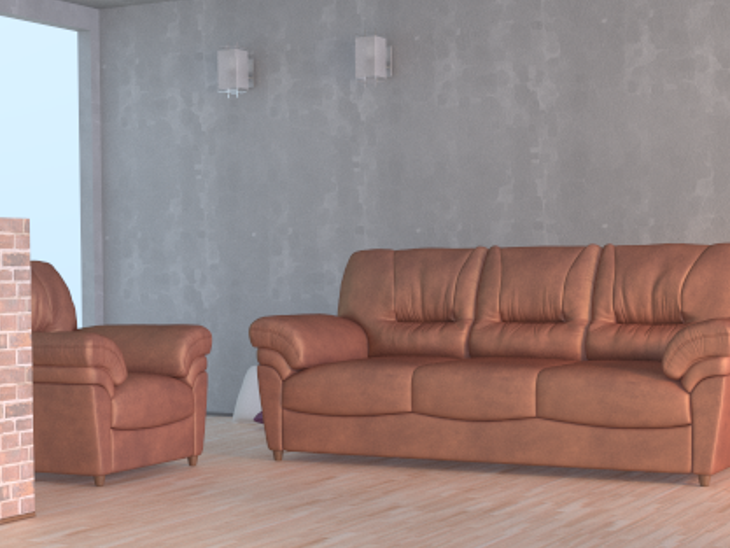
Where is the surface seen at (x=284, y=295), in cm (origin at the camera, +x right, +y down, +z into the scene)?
(-47, 12, 893)

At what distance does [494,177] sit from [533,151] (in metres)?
0.25

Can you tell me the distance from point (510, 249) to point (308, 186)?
6.06ft

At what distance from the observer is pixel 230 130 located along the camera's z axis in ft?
29.8

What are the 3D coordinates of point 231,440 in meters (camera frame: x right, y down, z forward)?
(-0.68, 0.84, 7.84)

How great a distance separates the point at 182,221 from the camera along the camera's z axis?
9.24 m

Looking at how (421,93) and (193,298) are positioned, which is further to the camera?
(193,298)

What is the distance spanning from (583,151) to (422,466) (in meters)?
2.19

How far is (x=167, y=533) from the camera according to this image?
16.7ft

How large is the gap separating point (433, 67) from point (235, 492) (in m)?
3.31

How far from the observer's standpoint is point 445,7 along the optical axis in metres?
8.47

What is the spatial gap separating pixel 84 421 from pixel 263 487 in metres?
0.76

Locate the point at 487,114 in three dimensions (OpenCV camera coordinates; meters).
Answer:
(0.65, -0.85, 8.36)

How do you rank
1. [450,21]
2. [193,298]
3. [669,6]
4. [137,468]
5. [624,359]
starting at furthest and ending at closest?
1. [193,298]
2. [450,21]
3. [669,6]
4. [624,359]
5. [137,468]

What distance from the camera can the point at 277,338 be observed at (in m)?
6.94

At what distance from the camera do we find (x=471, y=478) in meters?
6.37

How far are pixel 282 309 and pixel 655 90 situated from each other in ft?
8.02

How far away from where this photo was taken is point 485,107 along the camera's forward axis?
27.5 ft

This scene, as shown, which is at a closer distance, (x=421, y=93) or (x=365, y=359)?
(x=365, y=359)

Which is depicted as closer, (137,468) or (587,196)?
(137,468)

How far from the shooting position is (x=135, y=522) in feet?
17.4

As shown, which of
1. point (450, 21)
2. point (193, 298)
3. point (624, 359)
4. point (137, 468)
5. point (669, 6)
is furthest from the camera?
point (193, 298)

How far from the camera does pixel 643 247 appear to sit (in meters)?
7.07
